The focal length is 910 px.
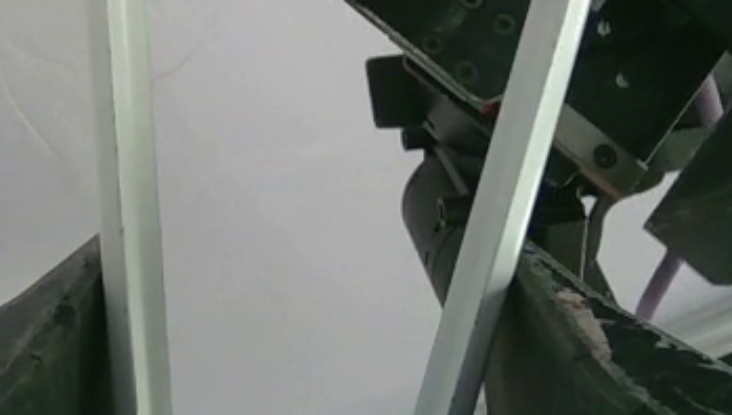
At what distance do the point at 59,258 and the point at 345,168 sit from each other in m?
0.226

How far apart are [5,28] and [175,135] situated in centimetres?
13.8

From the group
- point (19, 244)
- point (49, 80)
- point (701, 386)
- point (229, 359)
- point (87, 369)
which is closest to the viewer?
point (701, 386)

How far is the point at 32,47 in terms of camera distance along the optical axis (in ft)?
1.975

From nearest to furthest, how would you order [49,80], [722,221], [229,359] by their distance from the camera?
[722,221], [49,80], [229,359]

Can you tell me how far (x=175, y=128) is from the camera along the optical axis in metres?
0.647

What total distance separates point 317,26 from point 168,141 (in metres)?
0.137

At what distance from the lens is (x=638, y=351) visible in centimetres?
9.5

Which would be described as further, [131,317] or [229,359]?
[229,359]

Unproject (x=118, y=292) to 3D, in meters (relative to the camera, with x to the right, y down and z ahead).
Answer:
(-0.032, 0.011, 0.117)

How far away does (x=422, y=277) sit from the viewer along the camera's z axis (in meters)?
0.746

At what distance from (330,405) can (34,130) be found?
34.2cm

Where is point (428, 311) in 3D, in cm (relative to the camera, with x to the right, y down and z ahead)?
(5.1, 8.4, 76.2)

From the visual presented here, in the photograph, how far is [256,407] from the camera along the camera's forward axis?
0.777m

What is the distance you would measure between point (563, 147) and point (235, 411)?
609mm

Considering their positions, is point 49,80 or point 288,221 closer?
point 49,80

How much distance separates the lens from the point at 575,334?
0.099m

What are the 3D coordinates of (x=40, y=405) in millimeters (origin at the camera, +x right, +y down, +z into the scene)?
(-33, 20, 91)

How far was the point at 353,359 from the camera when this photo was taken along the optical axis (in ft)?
2.531

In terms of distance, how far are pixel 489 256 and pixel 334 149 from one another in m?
0.561

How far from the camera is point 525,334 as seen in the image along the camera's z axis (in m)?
0.113

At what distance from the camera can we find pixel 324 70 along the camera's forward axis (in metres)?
0.647
